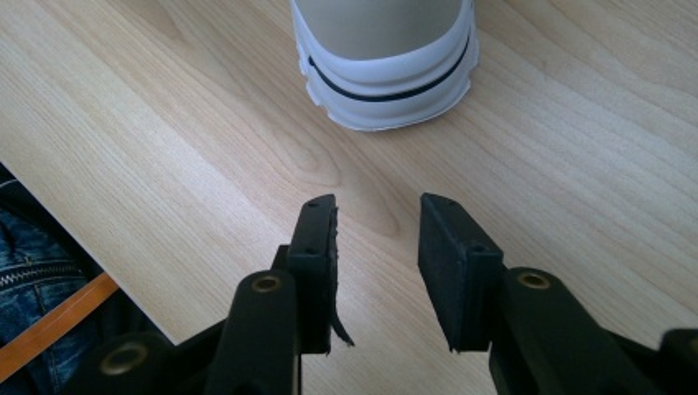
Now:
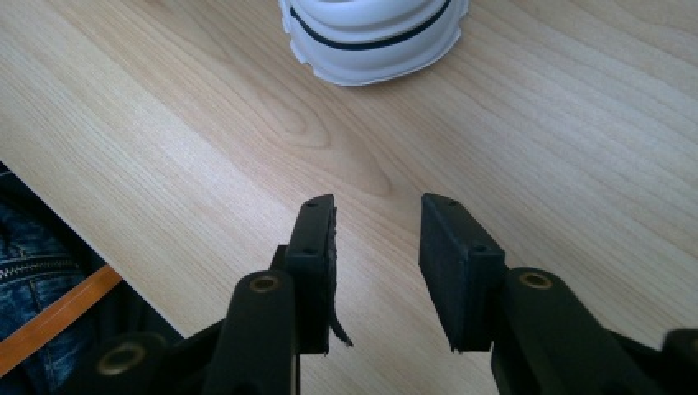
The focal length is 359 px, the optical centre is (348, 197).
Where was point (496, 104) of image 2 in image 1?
[502, 152]
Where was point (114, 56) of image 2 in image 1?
[135, 87]
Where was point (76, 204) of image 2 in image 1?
[92, 229]
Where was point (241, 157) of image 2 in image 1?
[254, 191]
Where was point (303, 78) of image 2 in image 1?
[317, 118]
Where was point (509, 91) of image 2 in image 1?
[515, 140]
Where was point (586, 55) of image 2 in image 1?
[590, 109]
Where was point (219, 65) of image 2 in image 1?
[236, 100]
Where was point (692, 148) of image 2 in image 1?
[688, 204]
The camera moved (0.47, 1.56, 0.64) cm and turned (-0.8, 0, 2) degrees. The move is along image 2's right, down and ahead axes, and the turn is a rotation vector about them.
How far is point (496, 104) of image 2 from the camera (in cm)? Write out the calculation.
Same point in image 1: (502, 152)
Lens distortion: small
Corrected for the turn = (502, 152) rotated by (0.8, 0, -2) degrees = (501, 142)
Parallax in y = 142 - 104 = 38 px
Pixels from centre = 142 - 197 = -55 px
Depth = (focal length * move down - pixels from centre * move ahead) / parallax = (359 * 1.56 - (-55) * 0.64) / 38 = (560.04 - (-35.2)) / 38 = 595.24 / 38 = 15.7 cm
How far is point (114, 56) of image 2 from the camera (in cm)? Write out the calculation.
Same point in image 1: (135, 87)
Lens distortion: small
Corrected for the turn = (135, 87) rotated by (0.8, 0, -2) degrees = (130, 89)
Parallax in y = 89 - 56 = 33 px
Pixels from centre = 89 - 197 = -108 px
Depth = (focal length * move down - pixels from centre * move ahead) / parallax = (359 * 1.56 - (-108) * 0.64) / 33 = (560.04 - (-69.12)) / 33 = 629.16 / 33 = 19.1 cm
